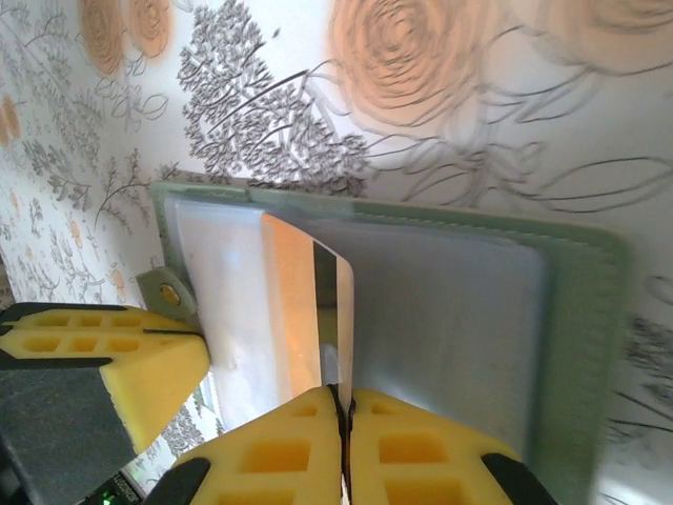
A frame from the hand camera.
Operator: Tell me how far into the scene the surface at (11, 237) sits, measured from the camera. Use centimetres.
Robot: 39
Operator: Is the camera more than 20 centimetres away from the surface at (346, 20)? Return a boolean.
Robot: False
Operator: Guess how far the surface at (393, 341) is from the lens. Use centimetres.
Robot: 10
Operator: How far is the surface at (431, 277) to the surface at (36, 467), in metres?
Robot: 0.13
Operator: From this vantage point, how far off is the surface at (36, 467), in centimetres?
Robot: 12
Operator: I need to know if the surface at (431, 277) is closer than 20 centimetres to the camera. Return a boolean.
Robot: True
